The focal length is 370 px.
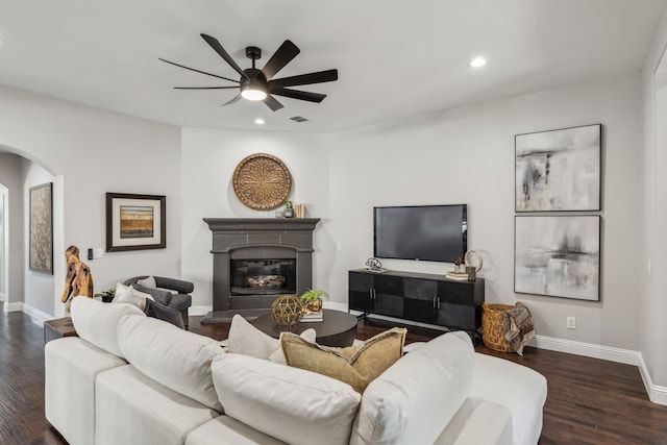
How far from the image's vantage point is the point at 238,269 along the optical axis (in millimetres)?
5566

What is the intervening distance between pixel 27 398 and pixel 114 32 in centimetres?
288

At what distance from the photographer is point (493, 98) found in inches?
164

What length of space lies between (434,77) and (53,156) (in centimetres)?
419

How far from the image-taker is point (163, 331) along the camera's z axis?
68.6 inches

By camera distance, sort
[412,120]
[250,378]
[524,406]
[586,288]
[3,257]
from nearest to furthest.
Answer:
[250,378] < [524,406] < [586,288] < [412,120] < [3,257]

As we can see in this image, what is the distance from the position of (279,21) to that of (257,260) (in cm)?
365

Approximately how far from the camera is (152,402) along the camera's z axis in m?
1.55

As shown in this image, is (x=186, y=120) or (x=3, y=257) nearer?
(x=186, y=120)

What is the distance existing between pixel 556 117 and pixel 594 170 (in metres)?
0.69

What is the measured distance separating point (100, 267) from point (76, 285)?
74.9 inches

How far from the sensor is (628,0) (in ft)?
7.71

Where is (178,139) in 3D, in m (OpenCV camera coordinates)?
(-2.26, -1.22, 5.35)

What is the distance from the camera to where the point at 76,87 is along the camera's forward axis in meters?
3.81

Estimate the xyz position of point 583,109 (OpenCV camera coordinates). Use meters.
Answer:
(2.54, -1.14, 3.73)

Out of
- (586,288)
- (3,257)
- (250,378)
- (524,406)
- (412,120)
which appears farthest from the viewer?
(3,257)

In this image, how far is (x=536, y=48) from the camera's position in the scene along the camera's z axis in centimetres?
296

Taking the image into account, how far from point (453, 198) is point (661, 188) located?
2063mm

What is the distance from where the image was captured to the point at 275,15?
254 cm

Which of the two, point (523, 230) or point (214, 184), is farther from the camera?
point (214, 184)

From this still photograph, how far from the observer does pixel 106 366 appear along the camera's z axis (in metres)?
1.90

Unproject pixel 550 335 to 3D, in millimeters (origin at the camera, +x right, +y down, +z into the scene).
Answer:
(2309, 1196, 3900)
